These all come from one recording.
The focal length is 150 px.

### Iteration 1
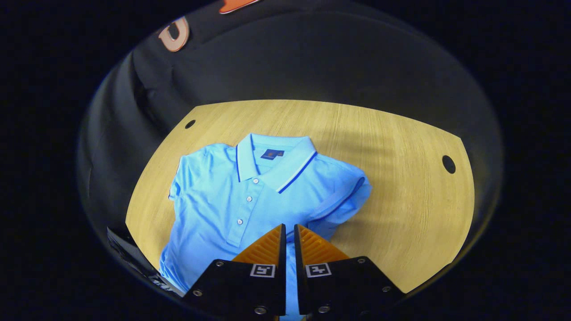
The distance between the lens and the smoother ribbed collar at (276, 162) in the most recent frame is twenty-five centimetres.

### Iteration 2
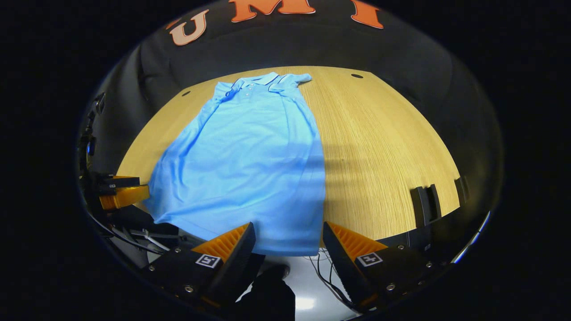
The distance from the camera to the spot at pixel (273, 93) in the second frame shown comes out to thirty-four centimetres.
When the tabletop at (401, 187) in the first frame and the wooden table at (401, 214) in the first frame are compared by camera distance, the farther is the tabletop.
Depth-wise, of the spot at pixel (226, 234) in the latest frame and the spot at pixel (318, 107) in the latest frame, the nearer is the spot at pixel (226, 234) in the latest frame.
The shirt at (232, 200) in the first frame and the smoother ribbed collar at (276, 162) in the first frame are eleven centimetres apart.
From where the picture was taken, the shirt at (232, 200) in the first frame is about twenty-three centimetres away.
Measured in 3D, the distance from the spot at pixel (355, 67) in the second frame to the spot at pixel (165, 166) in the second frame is eighty-six centimetres.
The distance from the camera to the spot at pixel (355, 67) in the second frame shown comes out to forty-nine centimetres.
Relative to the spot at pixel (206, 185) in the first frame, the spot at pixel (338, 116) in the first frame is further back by five centimetres.
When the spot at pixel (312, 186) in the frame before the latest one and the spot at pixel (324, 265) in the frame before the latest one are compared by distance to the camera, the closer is the spot at pixel (324, 265) in the frame before the latest one.
